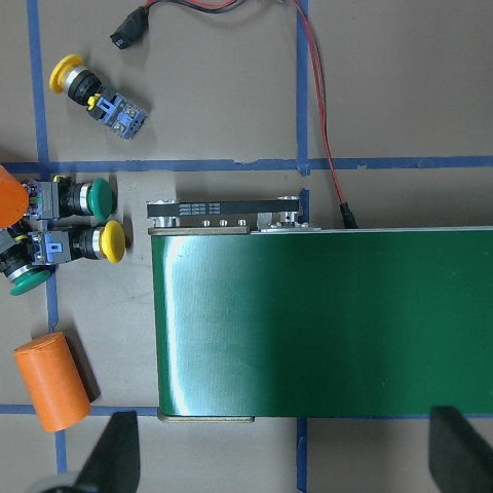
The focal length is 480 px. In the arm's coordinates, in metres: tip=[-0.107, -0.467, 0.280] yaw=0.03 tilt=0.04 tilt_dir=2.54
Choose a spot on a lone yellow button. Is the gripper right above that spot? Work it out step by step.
Lone yellow button: pixel (77, 75)
Where the gripper would land: (269, 297)
Gap right in the picture ≈ -0.157 m
Gap up in the picture ≈ 0.184 m
Picture right, in the arm's axes = (cos(yaw), sin(yaw)) = (cos(0.03), sin(0.03)) = (1.000, 0.030)
Picture up, in the arm's axes = (-sin(yaw), cos(yaw)) = (-0.030, 1.000)
Move = gap right · picture right + gap up · picture up = -0.157 · (1.000, 0.030) + 0.184 · (-0.030, 1.000) = (-0.163, 0.179) m
Goal = tip + move = (-0.107, -0.467) + (-0.163, 0.179) = (-0.270, -0.288) m
Distance to move = √((-0.163)² + 0.179²) = 0.242 m
Lined up (within 0.02 m)? 0.242 ≥ 0.02, so no
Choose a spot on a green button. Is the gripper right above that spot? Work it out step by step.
Green button: pixel (98, 198)
Where the gripper would land: (269, 297)
Gap right in the picture ≈ -0.147 m
Gap up in the picture ≈ 0.080 m
Picture right, in the arm's axes = (cos(yaw), sin(yaw)) = (cos(0.03), sin(0.03)) = (1.000, 0.030)
Picture up, in the arm's axes = (-sin(yaw), cos(yaw)) = (-0.030, 1.000)
Move = gap right · picture right + gap up · picture up = -0.147 · (1.000, 0.030) + 0.080 · (-0.030, 1.000) = (-0.149, 0.076) m
Goal = tip + move = (-0.107, -0.467) + (-0.149, 0.076) = (-0.256, -0.391) m
Distance to move = √((-0.149)² + 0.076²) = 0.167 m
Lined up (within 0.02 m)? 0.167 ≥ 0.02, so no
